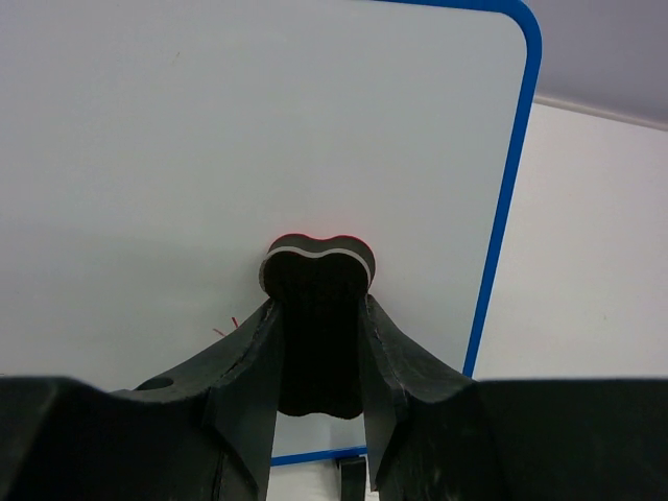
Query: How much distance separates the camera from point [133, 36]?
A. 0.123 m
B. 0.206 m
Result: A
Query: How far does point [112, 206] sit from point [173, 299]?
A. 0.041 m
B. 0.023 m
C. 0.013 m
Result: A
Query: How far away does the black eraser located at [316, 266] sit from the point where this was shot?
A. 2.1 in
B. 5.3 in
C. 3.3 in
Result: B
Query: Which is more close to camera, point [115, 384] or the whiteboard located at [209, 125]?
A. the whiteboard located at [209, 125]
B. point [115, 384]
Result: A
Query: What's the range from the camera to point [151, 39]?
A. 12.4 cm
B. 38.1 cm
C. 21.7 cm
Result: A
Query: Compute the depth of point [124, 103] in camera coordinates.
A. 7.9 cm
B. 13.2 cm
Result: B
